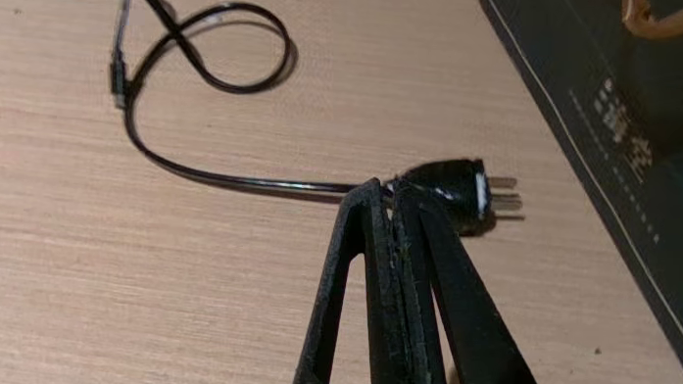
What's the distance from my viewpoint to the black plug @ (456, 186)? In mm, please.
Depth: 268 mm.
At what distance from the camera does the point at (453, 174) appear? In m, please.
Roughly 0.270 m from the viewpoint.
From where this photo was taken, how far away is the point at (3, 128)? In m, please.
It's about 0.309 m away.
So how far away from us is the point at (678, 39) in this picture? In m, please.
Close to 0.225 m.
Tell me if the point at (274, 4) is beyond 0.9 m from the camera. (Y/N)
N
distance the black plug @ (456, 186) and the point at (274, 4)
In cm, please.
Straight line: 18.2 cm.
